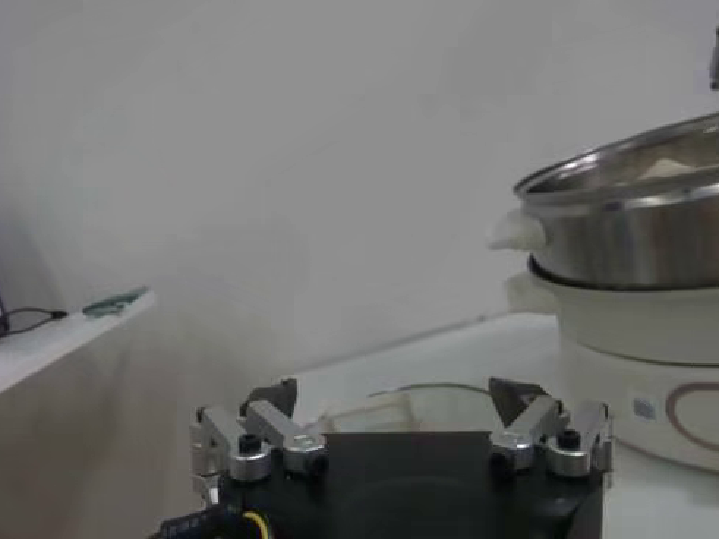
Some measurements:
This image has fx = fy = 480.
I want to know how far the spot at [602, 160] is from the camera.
50.7 centimetres.
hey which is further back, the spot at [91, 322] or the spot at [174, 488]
The spot at [174, 488].
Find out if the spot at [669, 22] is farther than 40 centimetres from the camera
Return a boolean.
True
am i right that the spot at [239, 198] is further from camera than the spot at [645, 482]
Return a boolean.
True
